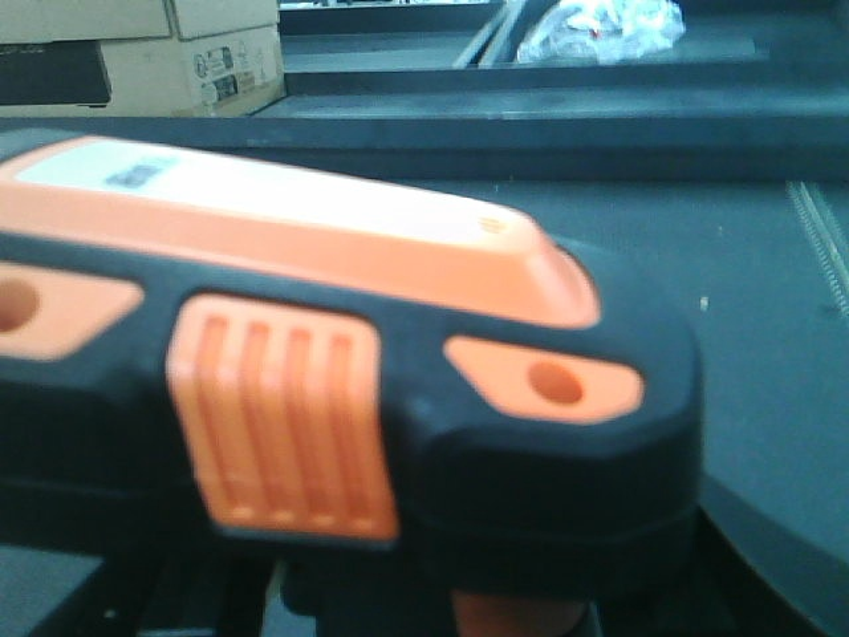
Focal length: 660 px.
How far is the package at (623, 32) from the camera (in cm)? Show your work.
True size ≈ 31.5 cm
Opposite edges: (529, 32), (683, 32)
Apparent size = 683 − 529 = 154 px
Distance = focal length × true size / apparent size = 660 × 31.5 / 154 = 135.0 cm
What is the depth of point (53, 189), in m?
0.076
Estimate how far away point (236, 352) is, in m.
0.063
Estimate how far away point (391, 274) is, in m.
0.073
